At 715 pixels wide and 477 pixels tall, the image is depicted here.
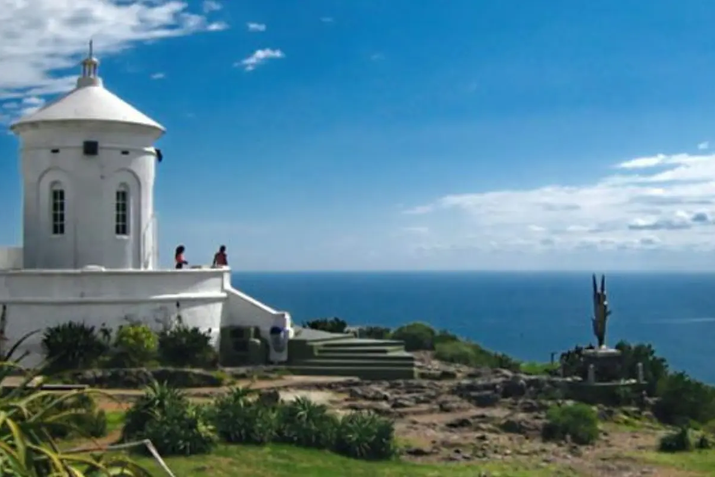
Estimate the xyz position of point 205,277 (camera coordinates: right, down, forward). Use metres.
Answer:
(-4.18, 1.08, 27.31)

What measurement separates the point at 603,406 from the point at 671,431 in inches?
88.2

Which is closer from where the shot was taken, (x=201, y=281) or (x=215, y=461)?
(x=215, y=461)

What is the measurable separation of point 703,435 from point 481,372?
723cm

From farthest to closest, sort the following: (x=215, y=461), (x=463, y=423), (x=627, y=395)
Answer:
1. (x=627, y=395)
2. (x=463, y=423)
3. (x=215, y=461)

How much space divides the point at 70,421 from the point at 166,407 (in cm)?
196

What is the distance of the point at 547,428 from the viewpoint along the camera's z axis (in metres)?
21.4

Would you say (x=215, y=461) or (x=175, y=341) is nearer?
(x=215, y=461)

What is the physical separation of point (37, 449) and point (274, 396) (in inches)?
561

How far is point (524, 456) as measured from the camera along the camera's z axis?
19125 mm

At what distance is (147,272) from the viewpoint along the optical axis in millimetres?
25969

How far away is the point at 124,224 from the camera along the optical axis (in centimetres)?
2852

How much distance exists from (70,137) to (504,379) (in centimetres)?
1367

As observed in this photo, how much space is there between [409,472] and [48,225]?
15428 mm

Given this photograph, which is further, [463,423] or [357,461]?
[463,423]

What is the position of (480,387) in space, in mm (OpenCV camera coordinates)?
(3094, 3742, 24937)

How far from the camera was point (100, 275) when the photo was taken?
25.5m

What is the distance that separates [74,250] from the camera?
1095 inches

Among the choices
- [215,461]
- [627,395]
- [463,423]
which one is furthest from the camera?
[627,395]

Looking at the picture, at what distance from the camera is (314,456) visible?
17.0 m

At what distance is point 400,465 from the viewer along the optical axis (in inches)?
685

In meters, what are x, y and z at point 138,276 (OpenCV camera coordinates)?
(-5.72, 0.99, 25.84)

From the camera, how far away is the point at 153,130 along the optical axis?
94.6 feet
